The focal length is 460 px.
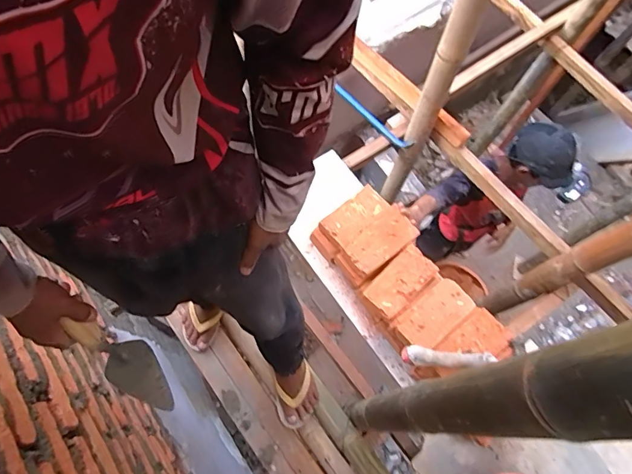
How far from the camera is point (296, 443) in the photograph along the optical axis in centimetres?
125.5

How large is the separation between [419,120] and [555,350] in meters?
1.283

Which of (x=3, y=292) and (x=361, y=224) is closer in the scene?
(x=3, y=292)

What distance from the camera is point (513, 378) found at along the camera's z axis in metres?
0.430

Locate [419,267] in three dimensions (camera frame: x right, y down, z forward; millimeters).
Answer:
(281, 83, 1283)

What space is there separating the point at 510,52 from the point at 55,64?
2.028 meters

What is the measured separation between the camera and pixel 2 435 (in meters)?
0.638

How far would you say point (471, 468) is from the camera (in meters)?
1.258

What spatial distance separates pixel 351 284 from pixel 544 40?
1.469 metres

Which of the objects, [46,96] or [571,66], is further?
[571,66]

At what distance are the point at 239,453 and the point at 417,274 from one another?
1.912 m

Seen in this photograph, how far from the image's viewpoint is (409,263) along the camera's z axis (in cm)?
128.0

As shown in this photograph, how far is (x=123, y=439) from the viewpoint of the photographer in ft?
3.541

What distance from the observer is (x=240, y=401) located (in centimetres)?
128.5

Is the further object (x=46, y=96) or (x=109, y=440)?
(x=109, y=440)

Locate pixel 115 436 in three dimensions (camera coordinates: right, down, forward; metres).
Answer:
(-0.469, 0.467, 1.035)

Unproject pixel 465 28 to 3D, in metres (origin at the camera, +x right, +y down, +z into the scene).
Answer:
(0.381, -0.536, 1.212)

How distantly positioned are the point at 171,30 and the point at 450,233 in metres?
2.189

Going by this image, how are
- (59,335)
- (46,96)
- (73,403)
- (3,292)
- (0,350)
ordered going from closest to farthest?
(46,96) → (3,292) → (59,335) → (0,350) → (73,403)

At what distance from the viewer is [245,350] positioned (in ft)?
4.274

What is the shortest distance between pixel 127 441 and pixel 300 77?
3.438 ft

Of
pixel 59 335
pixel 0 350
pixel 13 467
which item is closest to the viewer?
pixel 59 335

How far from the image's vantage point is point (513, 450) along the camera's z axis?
4.149ft
